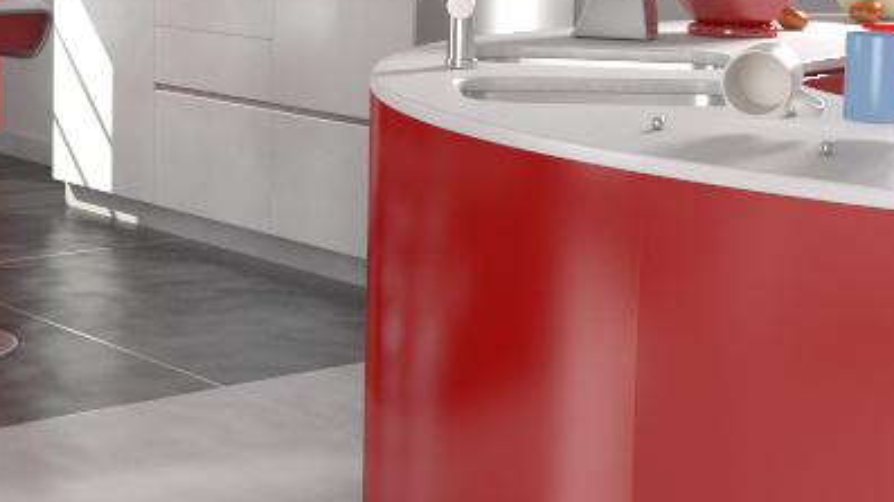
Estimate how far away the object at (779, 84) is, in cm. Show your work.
Endpoints: (723, 94), (817, 94)
Actual span: about 10.9 cm
Span in the image = 817 - 723 = 94 px
Focal length: about 2000 px
Distance = focal length * actual span / span in the image = 2000 * 10.9 / 94 = 231.9 cm
